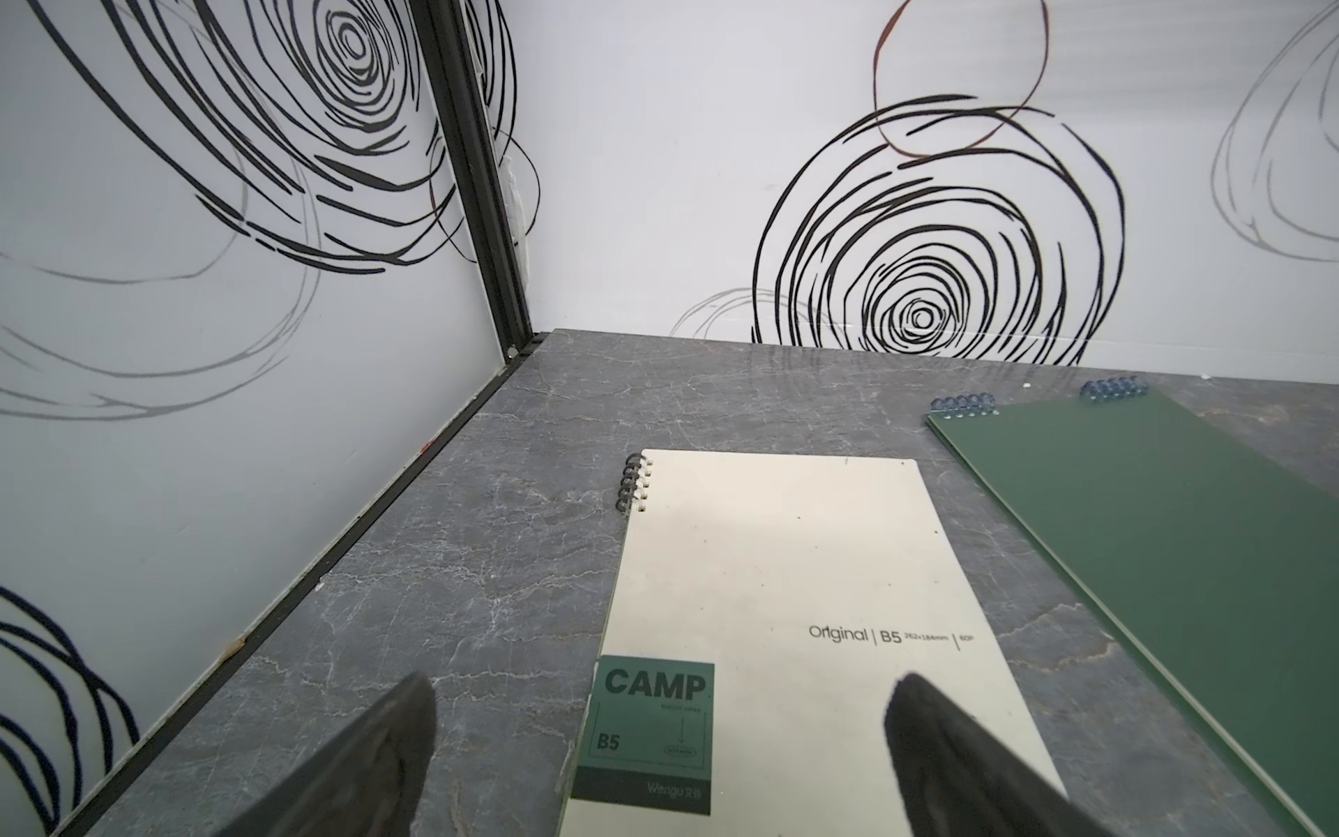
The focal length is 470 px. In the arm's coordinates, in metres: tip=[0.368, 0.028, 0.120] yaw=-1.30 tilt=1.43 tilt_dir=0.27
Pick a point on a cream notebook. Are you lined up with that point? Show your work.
Cream notebook: at (792, 591)
Spot straight below the gripper: below the picture
Gap right in the picture ≈ 0.062 m
Gap up in the picture ≈ 0.104 m
Picture right, in the arm's axes = (cos(yaw), sin(yaw)) = (cos(-1.30), sin(-1.30)) = (0.267, -0.964)
Picture up, in the arm's axes = (-sin(yaw), cos(yaw)) = (0.964, 0.267)
Move = gap right × picture right + gap up × picture up = 0.062 × (0.267, -0.964) + 0.104 × (0.964, 0.267) = (0.117, -0.032) m
Goal = tip + move = (0.368, 0.028) + (0.117, -0.032) = (0.485, -0.004) m
Length of the move = √(0.117² + (-0.032)²) = 0.121 m
Lined up (within 0.02 m)? 0.121 ≥ 0.02, so no
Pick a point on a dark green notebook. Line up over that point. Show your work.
Dark green notebook: at (1188, 533)
Spot straight below the gripper: below the picture
Gap right in the picture ≈ 0.294 m
Gap up in the picture ≈ 0.134 m
Picture right, in the arm's axes = (cos(yaw), sin(yaw)) = (cos(-1.30), sin(-1.30)) = (0.267, -0.964)
Picture up, in the arm's axes = (-sin(yaw), cos(yaw)) = (0.964, 0.267)
Move = gap right × picture right + gap up × picture up = 0.294 × (0.267, -0.964) + 0.134 × (0.964, 0.267) = (0.208, -0.248) m
Goal = tip + move = (0.368, 0.028) + (0.208, -0.248) = (0.576, -0.220) m
Length of the move = √(0.208² + (-0.248)²) = 0.324 m
Lined up already (within 0.02 m)? 0.324 ≥ 0.02, so no
